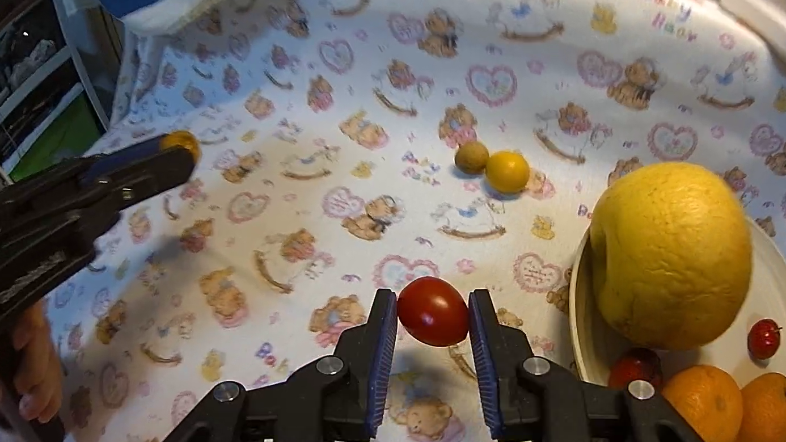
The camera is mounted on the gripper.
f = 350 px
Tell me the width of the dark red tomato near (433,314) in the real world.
0.028 m
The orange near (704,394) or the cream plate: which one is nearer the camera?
the orange
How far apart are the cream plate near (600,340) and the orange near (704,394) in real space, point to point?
0.063 m
